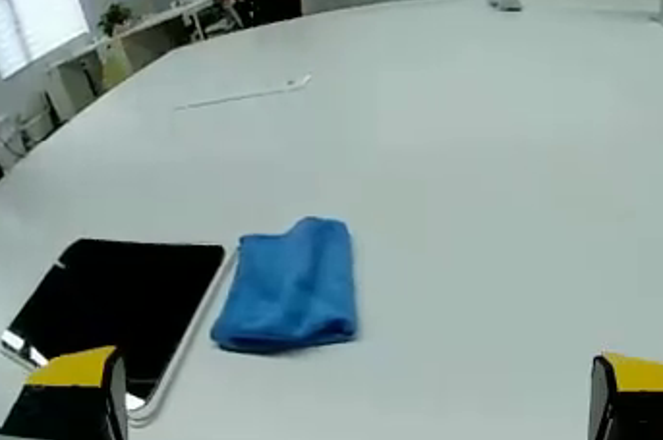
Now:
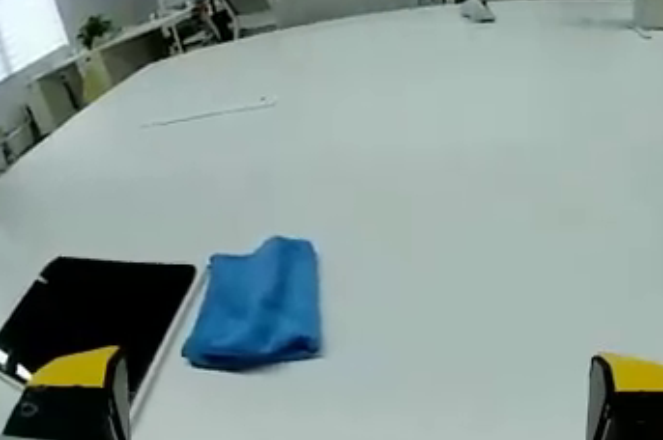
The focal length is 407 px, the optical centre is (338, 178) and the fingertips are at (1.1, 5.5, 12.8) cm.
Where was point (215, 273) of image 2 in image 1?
[245, 254]
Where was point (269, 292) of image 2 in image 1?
[304, 273]
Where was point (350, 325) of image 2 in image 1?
[382, 309]
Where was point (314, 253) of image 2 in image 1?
[348, 235]
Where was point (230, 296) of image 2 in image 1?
[262, 277]
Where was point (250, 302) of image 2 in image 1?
[283, 283]
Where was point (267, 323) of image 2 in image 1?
[300, 305]
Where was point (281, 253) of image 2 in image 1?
[315, 234]
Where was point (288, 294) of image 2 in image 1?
[322, 276]
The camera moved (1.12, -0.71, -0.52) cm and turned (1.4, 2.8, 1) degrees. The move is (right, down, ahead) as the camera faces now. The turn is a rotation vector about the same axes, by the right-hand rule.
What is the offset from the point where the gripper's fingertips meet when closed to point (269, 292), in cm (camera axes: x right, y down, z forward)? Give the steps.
In image 1: (304, 273)
Lens distortion: too large to triangulate
Depth by eye ≈ 27.4 cm
Right of the camera ≈ -4.8 cm
Down from the camera ≈ 8.0 cm
Offset = (right, down, depth) - fingertips = (-4.8, 8.0, 27.4) - (1.1, 5.5, 12.8) = (-5.9, 2.5, 14.6) cm
Would the fingertips close on that exact spot? no
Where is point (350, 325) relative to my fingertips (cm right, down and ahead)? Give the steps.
In image 1: (382, 309)
Lens distortion: too large to triangulate
Depth by eye ≈ 25.6 cm
Right of the camera ≈ 0.8 cm
Down from the camera ≈ 9.7 cm
Offset = (right, down, depth) - fingertips = (0.8, 9.7, 25.6) - (1.1, 5.5, 12.8) = (-0.3, 4.2, 12.8) cm
Would the fingertips close on that exact spot? no
